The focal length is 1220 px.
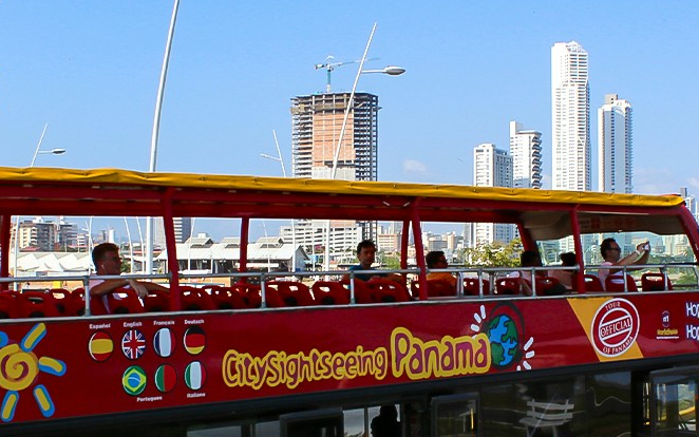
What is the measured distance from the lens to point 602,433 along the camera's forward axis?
1178cm

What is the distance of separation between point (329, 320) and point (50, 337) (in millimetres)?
2489

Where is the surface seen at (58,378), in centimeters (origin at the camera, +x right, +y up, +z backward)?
(-184, -102, -769)

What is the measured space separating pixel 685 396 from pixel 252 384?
5.81 metres

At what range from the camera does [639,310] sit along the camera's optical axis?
12.2m

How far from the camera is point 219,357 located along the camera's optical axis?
28.2 feet

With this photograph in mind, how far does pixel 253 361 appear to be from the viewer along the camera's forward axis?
883 centimetres

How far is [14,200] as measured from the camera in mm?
8260

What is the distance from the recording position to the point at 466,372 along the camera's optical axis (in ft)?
34.2

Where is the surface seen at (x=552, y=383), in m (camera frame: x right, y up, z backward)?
(1.89, -1.54, -11.21)

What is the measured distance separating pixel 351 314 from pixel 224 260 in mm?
1687

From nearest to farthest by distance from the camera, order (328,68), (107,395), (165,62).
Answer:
1. (107,395)
2. (165,62)
3. (328,68)

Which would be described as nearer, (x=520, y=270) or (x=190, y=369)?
(x=190, y=369)

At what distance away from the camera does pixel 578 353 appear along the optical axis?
11446mm

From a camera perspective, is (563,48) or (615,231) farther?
(563,48)

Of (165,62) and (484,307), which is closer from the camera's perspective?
(484,307)

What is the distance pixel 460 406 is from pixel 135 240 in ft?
43.5

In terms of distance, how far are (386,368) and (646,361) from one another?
364cm

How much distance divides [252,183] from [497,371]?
3.07 m

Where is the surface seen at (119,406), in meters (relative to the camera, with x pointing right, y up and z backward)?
(-1.51, -1.24, -7.97)

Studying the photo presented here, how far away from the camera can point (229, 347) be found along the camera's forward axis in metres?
8.70

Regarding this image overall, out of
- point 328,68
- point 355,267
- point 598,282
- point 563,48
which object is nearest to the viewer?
point 355,267

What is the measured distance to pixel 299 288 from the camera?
952 centimetres
